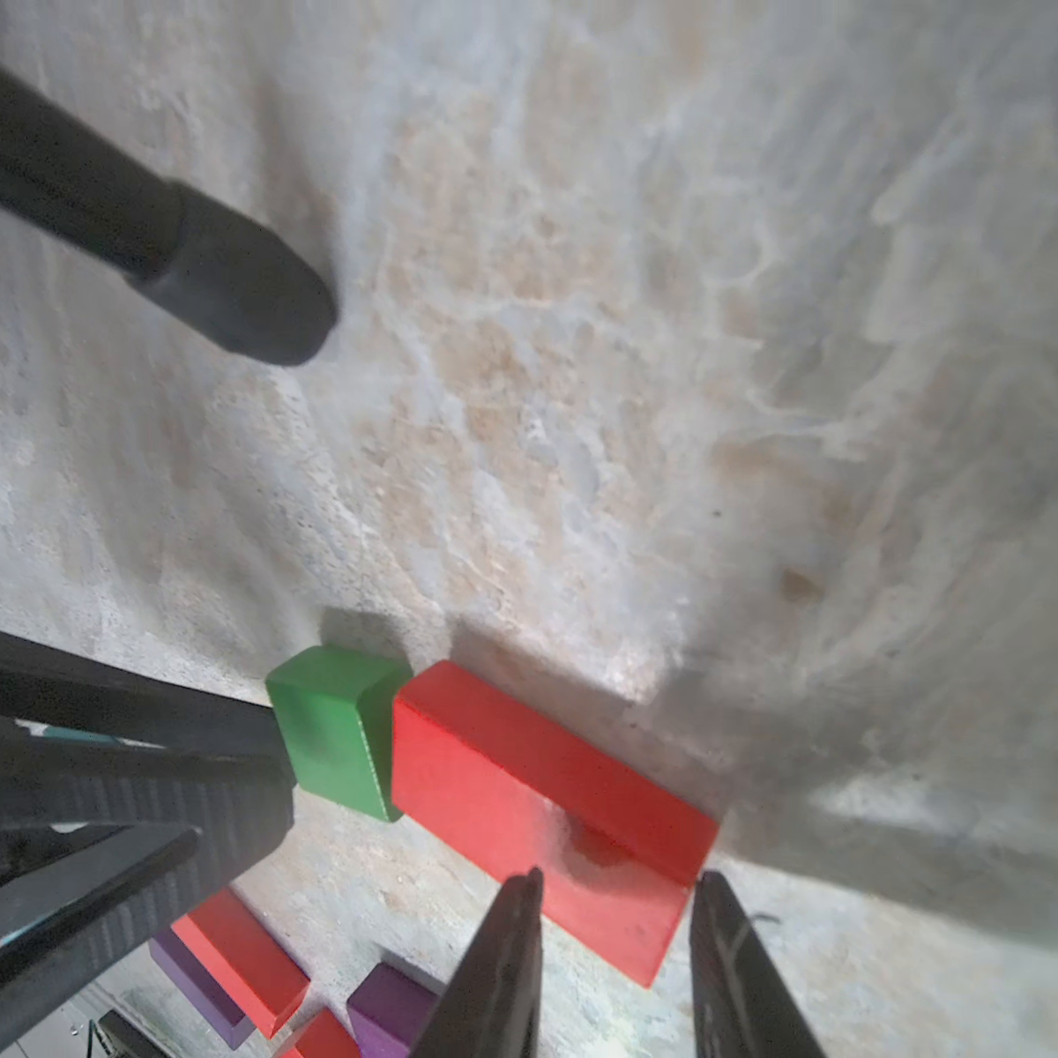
- Exceeds 2 inches in width: the red block near column 499, row 780?
- No.
- What's the physical length of the red block near column 499, row 780?
- Approximately 2.4 inches.
- Give me the range from the camera to the red block near column 499, row 780.
- Approximately 4.1 inches.
- In this picture, how far from the camera is the green square block near column 334, row 689?
- Approximately 4.8 inches.
